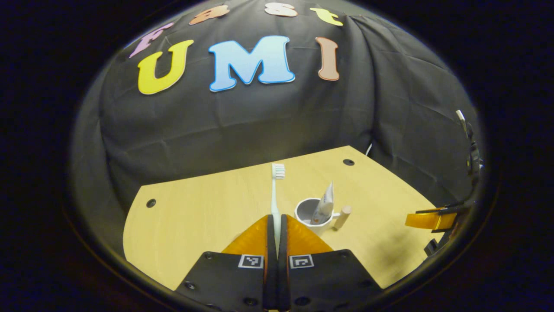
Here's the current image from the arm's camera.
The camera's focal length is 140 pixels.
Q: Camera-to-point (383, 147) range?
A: about 67.2 centimeters
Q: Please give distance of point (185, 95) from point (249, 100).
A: about 30.5 centimeters
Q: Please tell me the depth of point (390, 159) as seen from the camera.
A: about 64.0 centimeters
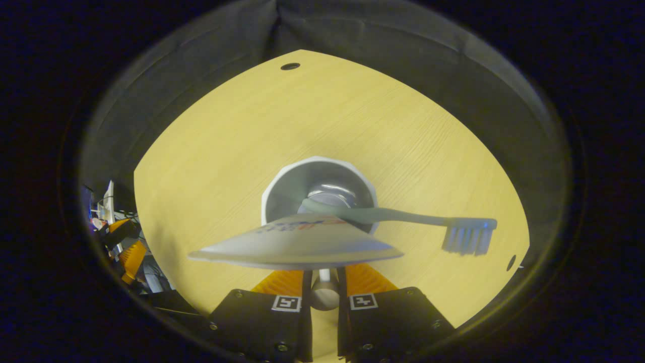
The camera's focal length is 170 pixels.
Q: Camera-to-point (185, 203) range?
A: about 21.9 centimeters
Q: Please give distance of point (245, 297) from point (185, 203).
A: about 27.2 centimeters
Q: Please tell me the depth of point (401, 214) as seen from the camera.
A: about 19.6 centimeters
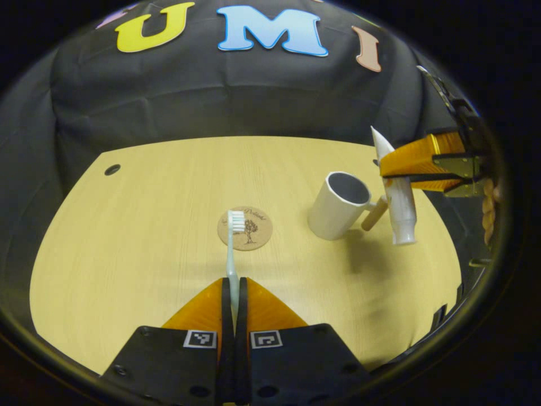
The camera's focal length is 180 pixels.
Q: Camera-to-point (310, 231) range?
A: about 33.7 centimeters
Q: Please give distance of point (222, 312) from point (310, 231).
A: about 27.7 centimeters
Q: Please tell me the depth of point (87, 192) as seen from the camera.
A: about 31.2 centimeters
